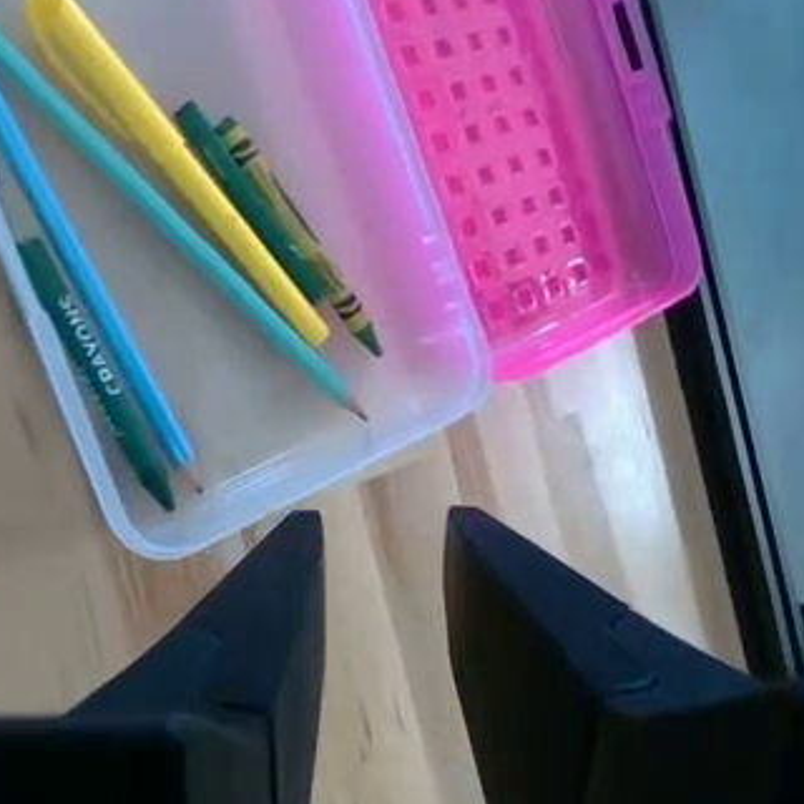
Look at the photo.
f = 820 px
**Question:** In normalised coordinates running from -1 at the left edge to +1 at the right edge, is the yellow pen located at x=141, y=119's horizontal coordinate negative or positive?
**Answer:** negative

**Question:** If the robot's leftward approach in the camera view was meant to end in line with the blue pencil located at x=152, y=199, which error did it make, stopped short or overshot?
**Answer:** stopped short

